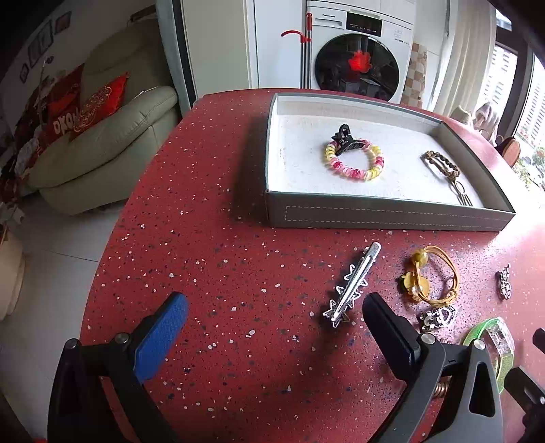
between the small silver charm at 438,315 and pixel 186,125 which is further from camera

Pixel 186,125

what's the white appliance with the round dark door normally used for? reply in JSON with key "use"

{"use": "washing clothes"}

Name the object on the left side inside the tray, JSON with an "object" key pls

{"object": "pink, white and yellow beaded bracelet with a black piece attached"}

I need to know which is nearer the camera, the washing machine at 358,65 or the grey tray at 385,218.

The grey tray

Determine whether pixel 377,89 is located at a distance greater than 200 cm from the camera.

Nope

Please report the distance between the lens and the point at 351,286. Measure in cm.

~12.3 cm

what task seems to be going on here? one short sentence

The gripper seems to be picking up small accessories from the red table, probably to put them in the tray.

